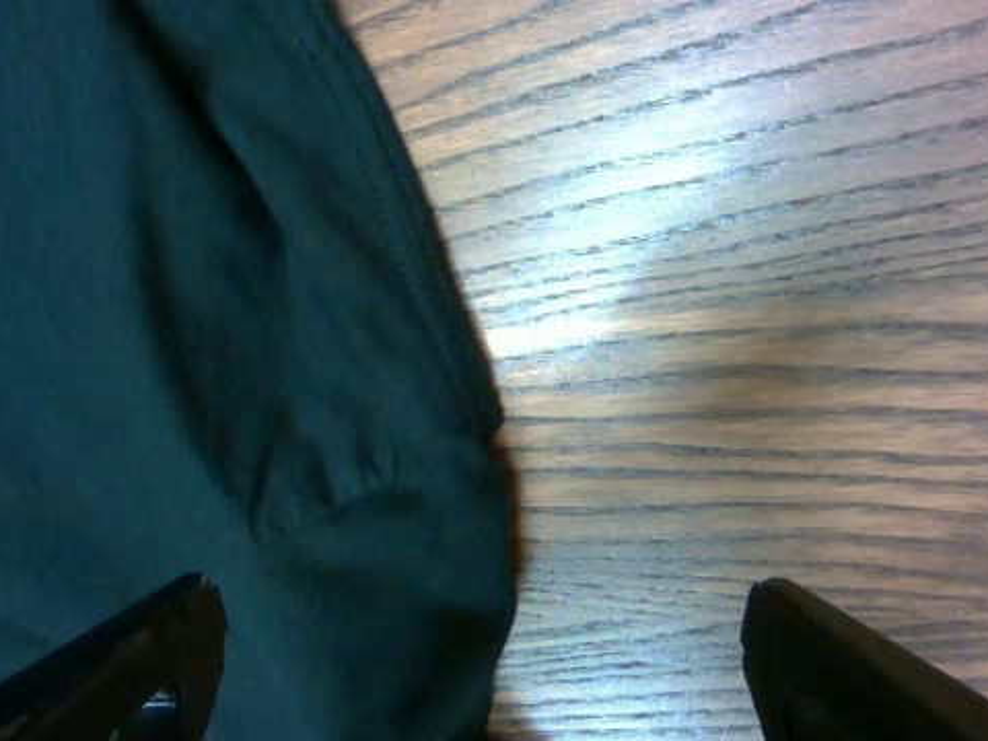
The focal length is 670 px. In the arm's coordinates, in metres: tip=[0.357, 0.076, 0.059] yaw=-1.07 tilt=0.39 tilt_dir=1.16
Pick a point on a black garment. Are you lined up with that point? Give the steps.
Black garment: pixel (161, 383)
Spot straight below the gripper: (553, 480)
Offset right in the picture ≈ -0.103 m
Offset up in the picture ≈ 0.020 m
Picture right, in the arm's axes = (cos(yaw), sin(yaw)) = (cos(-1.07), sin(-1.07)) = (0.480, -0.877)
Picture up, in the arm's axes = (-sin(yaw), cos(yaw)) = (0.877, 0.480)
Move = offset right × picture right + offset up × picture up = -0.103 × (0.480, -0.877) + 0.020 × (0.877, 0.480) = (-0.032, 0.100) m
Goal = tip + move = (0.357, 0.076) + (-0.032, 0.100) = (0.325, 0.176) m
Length of the move = √((-0.032)² + 0.100²) = 0.105 m
Lined up (within 0.02 m)? 0.105 ≥ 0.02, so no
